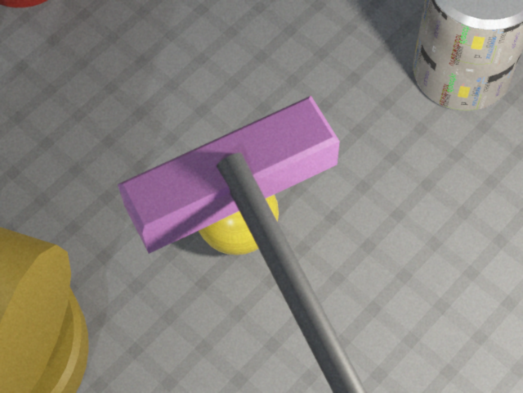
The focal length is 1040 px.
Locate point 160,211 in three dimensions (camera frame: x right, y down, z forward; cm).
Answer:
(-4.1, 0.6, 41.6)

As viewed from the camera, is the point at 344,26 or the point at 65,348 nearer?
the point at 65,348

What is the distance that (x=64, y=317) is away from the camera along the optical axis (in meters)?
0.66

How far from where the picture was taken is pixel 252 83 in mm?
779

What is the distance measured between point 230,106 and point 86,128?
0.11 m

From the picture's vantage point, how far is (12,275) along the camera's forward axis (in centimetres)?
55.4

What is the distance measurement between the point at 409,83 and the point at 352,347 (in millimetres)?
212

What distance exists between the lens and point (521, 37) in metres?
0.69

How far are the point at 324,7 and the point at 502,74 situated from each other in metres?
0.16

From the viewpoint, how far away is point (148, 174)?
42.3 cm

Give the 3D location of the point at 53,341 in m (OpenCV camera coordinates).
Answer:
(-0.127, 0.089, 0.635)

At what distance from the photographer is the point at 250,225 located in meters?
0.41

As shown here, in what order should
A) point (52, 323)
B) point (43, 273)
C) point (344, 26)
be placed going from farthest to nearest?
point (344, 26)
point (52, 323)
point (43, 273)

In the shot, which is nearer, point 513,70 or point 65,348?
point 65,348

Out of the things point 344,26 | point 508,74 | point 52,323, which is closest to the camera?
point 52,323

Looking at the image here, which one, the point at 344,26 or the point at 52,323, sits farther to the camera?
the point at 344,26

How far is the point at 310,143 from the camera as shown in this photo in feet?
1.41

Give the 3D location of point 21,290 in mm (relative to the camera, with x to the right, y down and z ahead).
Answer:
(-129, 50, 558)

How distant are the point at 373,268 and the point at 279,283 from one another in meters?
0.31

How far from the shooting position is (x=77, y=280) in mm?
712

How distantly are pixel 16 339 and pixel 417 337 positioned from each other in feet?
0.87

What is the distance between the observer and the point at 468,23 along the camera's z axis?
2.196 feet

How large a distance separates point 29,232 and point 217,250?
0.13 meters
